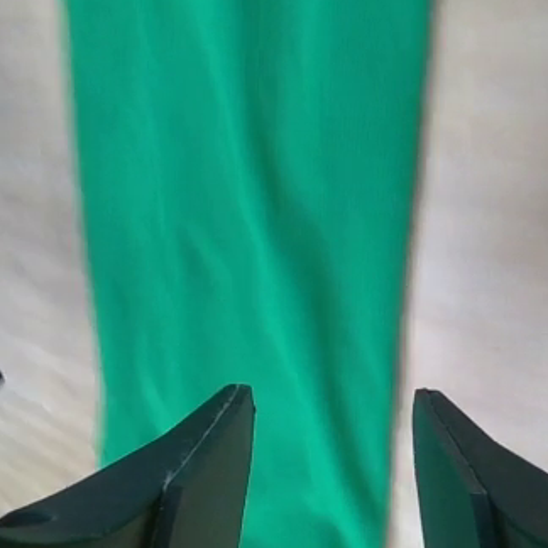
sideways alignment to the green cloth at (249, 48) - Left 29 millimetres.
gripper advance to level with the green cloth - 131 millimetres.
